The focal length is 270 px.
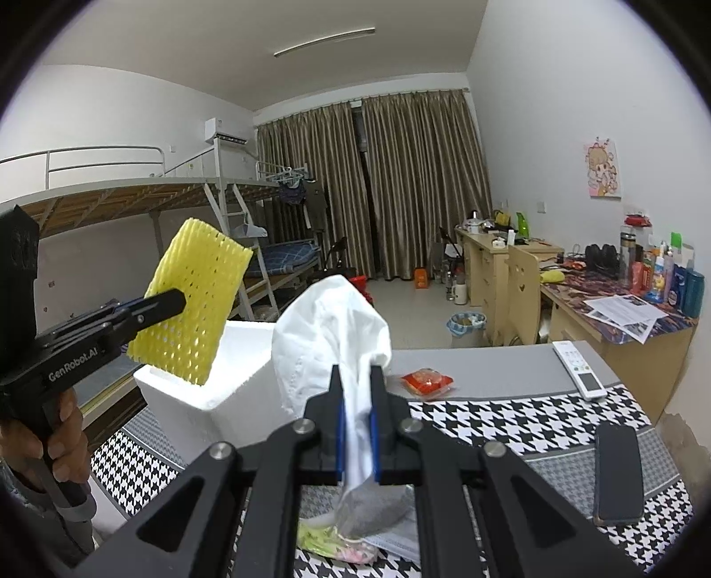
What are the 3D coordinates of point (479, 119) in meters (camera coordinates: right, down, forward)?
(1.665, -2.487, 2.804)

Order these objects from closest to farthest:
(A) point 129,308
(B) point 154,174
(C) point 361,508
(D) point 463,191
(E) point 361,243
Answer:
1. (C) point 361,508
2. (A) point 129,308
3. (B) point 154,174
4. (D) point 463,191
5. (E) point 361,243

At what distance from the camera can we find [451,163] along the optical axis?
3.185 m

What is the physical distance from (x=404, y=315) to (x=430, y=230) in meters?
1.556

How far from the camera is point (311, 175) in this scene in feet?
11.989

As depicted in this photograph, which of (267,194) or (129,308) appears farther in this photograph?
(267,194)

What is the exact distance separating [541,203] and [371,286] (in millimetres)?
2470

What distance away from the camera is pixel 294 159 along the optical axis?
3.619 meters

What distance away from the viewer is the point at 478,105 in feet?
8.628

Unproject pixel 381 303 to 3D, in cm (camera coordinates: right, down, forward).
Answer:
(28.4, 0.1, 303.5)

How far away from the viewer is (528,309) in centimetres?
97.6

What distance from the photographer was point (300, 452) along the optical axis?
6.9 cm

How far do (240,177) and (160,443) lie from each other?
392.1 cm

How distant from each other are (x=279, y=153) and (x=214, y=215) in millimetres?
1513

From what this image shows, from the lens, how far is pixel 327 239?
3932 mm

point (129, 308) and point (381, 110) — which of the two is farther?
point (381, 110)

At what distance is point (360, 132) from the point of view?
11.217ft

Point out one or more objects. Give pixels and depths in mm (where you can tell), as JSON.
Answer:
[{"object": "red packet", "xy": [428, 381], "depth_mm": 411}, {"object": "white foam box", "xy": [249, 383], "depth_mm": 233}, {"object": "table", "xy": [511, 423], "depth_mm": 315}, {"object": "white tissue", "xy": [333, 329], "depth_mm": 138}, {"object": "white remote", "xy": [580, 370], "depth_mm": 346}, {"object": "cluttered desk", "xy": [604, 291]}]
